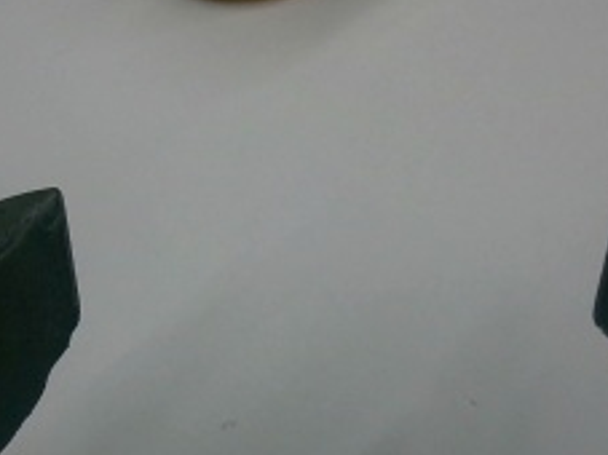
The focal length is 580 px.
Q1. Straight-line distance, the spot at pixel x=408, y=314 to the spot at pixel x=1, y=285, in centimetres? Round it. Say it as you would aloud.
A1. Twelve centimetres

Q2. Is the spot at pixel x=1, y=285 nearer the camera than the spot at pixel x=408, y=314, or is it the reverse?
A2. The spot at pixel x=1, y=285

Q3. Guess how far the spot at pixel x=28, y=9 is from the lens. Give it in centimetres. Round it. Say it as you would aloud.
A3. Thirty-three centimetres

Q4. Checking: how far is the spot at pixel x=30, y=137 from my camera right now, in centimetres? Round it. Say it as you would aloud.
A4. Twenty-four centimetres

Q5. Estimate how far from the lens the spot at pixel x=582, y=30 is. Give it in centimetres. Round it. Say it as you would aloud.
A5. Twenty-six centimetres

